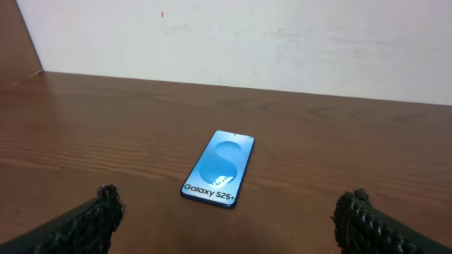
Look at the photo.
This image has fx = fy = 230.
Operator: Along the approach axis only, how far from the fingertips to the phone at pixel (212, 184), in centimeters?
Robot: Looks like 17.3 cm.
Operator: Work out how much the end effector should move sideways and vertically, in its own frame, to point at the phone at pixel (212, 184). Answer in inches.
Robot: Move 0.8 in left and 5.2 in down.
